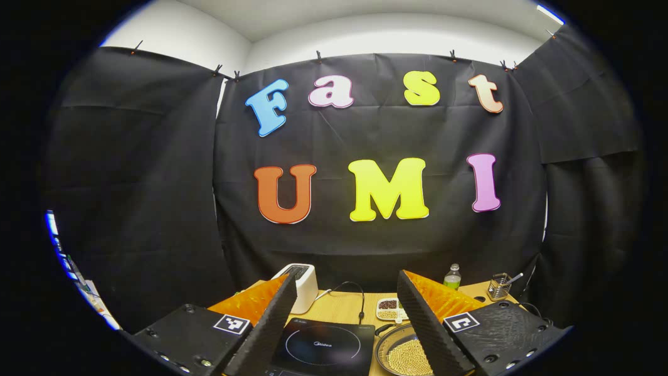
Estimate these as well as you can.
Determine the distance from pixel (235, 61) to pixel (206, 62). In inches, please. 13.3
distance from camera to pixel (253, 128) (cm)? 95.0
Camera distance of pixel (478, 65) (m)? 0.679
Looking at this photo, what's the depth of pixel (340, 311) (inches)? 23.1
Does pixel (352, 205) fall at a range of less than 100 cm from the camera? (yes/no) yes
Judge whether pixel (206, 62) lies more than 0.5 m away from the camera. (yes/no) yes
